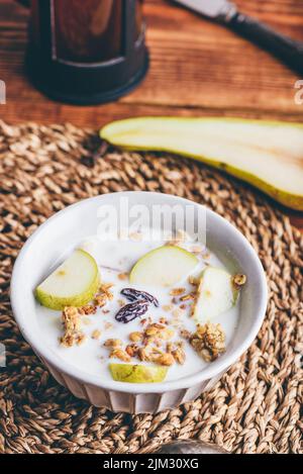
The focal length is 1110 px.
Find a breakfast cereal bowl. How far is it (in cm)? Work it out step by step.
Position in the image: (138, 303)
Opposite edges: (11, 295), (266, 303)
Size in the image = √((266 − 11)² + (303 − 295)²) = 255 px
True size ≈ 14.3 cm
Distance = focal length × true size ÷ size in the image = 1110 × 14.3 ÷ 255 = 62.2 cm
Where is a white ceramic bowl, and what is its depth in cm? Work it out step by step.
Position in the image: (114, 390)
Opposite edges: (11, 281), (258, 327)
Size in the image = √((258 − 11)² + (327 − 281)²) = 251 px
True size ≈ 14.0 cm
Distance = focal length × true size ÷ size in the image = 1110 × 14.0 ÷ 251 = 61.9 cm
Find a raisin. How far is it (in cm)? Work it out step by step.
Position in the image: (139, 296)
Opposite edges: (121, 290), (158, 301)
Size in the image = √((158 − 121)² + (301 − 290)²) = 39 px
True size ≈ 2.1 cm
Distance = focal length × true size ÷ size in the image = 1110 × 2.1 ÷ 39 = 59.8 cm
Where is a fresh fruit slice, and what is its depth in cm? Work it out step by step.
Position in the image: (163, 267)
Opposite edges: (129, 276), (196, 257)
Size in the image = √((196 − 129)² + (276 − 257)²) = 70 px
True size ≈ 4.0 cm
Distance = focal length × true size ÷ size in the image = 1110 × 4.0 ÷ 70 = 63.4 cm
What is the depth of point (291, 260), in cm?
71.3
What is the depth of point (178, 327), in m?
0.61
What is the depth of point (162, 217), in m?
0.67
